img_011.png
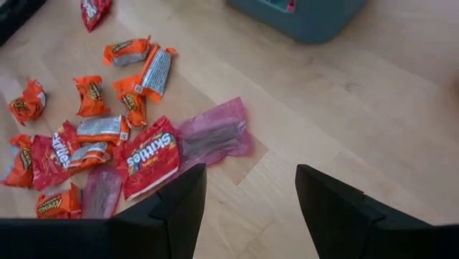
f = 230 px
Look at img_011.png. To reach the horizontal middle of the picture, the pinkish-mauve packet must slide right.
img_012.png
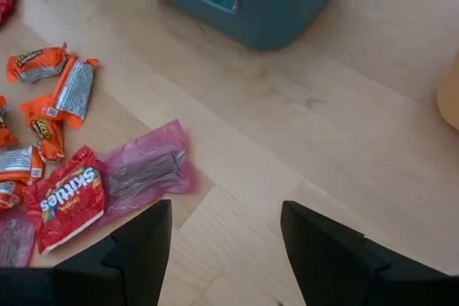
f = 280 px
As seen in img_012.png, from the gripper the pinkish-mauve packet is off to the left.
